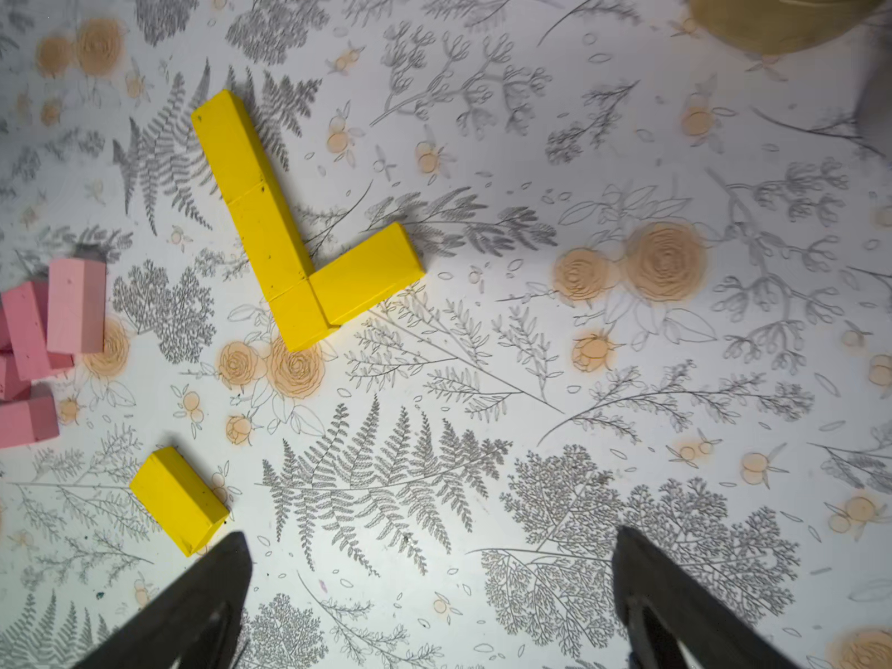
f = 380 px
Looking at this image, is the gripper to the left of the small yellow block at (183, 505)? Yes or no?
Answer:
no
Looking at this shot, is the short yellow block at (297, 314) on the left side of the fingertips? Yes or no?
Answer:
yes
Using the short yellow block at (297, 314) as the origin, is the small yellow block at (183, 505) up or down along the image's vertical axis?
Answer:
down
